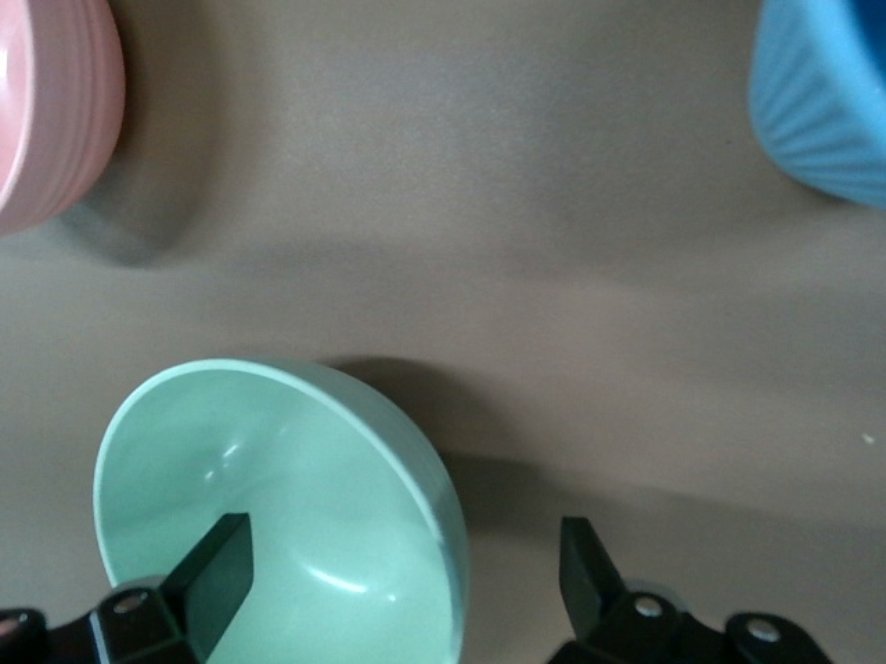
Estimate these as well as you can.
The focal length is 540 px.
Want the pale green bowl seen at (296,446) farther from the image centre? Push it from which side, left or right? -> right
To find the pale green bowl seen at (296,446) in a copy of this photo flipped top-to-bottom, should you look on the right or left? -> left
